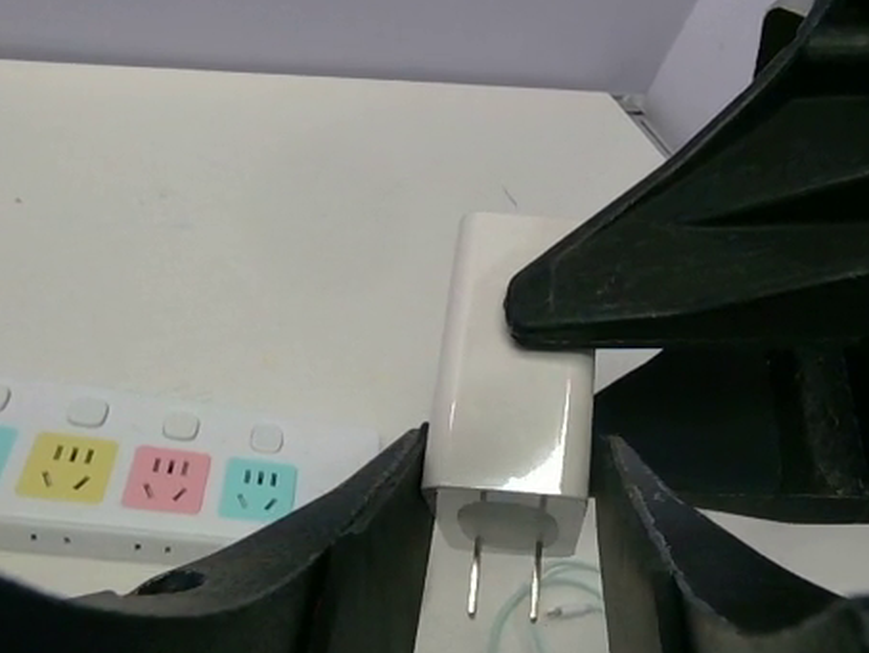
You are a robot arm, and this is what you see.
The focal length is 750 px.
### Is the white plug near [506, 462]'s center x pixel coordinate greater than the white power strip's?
Yes

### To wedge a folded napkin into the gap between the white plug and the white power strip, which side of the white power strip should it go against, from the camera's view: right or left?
Right

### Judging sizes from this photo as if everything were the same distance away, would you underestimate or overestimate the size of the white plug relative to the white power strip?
Overestimate

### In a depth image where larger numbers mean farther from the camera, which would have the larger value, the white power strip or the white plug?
The white power strip

